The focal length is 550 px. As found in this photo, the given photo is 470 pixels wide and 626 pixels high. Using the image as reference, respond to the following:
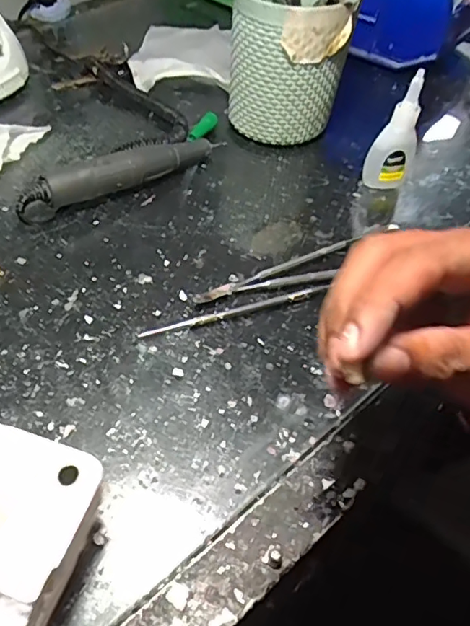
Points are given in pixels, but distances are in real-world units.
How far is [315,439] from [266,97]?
290mm

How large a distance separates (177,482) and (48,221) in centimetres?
23.0

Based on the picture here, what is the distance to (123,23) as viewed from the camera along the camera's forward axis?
0.696 m

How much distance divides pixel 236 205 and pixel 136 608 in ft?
0.989

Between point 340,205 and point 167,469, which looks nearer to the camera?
point 167,469

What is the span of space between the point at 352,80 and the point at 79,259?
0.372 m

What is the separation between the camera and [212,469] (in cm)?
28.0

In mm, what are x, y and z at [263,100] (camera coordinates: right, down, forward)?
(20, -168, 464)

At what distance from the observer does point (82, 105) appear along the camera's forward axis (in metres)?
0.526

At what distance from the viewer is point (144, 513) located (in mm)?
258

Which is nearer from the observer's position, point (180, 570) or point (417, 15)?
point (180, 570)

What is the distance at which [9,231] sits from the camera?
39.1 cm

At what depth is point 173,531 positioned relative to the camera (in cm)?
25.3

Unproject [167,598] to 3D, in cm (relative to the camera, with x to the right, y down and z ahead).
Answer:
(-3.1, 12.9, 23.2)

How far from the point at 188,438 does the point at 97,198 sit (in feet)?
0.723

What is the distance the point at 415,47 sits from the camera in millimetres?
586

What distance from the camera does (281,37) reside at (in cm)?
42.2

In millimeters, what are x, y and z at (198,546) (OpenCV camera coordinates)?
(-18, 112, 250)

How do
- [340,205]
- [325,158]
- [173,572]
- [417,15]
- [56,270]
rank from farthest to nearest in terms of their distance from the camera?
[417,15] > [325,158] > [340,205] > [56,270] > [173,572]

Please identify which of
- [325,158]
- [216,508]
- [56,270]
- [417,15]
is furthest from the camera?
[417,15]

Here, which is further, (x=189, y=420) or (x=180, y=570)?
(x=189, y=420)

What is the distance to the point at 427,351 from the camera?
0.202 metres

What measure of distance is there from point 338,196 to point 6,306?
0.881 feet
